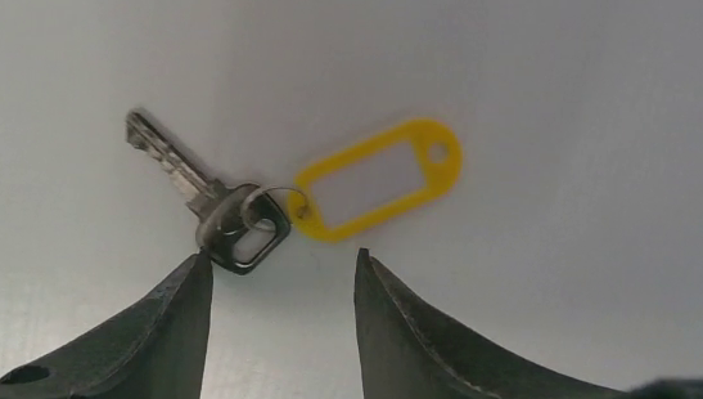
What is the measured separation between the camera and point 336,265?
0.524 feet

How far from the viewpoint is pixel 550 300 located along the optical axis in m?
0.170

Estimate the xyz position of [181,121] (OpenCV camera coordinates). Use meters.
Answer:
(-0.046, -0.021, 0.146)

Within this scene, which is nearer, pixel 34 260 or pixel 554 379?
pixel 554 379

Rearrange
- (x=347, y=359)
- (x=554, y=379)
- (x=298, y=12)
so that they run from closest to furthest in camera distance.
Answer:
1. (x=554, y=379)
2. (x=298, y=12)
3. (x=347, y=359)

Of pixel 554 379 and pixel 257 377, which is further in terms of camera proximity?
pixel 257 377

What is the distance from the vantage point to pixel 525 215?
0.164m

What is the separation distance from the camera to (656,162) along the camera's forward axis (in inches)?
6.55

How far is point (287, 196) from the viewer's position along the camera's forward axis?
154 millimetres

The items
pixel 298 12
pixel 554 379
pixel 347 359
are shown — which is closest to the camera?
pixel 554 379

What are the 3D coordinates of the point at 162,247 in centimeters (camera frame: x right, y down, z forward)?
(-5.4, 1.4, 15.2)

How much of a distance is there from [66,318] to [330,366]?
79 millimetres

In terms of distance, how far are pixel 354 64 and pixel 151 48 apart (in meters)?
0.054

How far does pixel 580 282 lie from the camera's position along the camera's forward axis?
0.171m

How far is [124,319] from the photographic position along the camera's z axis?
0.307 ft

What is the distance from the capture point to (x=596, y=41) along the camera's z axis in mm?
157

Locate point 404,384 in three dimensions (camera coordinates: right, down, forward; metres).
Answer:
(0.008, 0.029, 0.088)

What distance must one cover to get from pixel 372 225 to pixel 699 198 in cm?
9.5

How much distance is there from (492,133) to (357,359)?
76 mm

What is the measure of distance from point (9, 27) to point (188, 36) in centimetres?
4.7

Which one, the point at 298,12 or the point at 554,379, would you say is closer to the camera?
the point at 554,379

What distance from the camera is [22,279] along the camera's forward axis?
148 millimetres

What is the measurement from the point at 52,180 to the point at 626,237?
16.4 centimetres
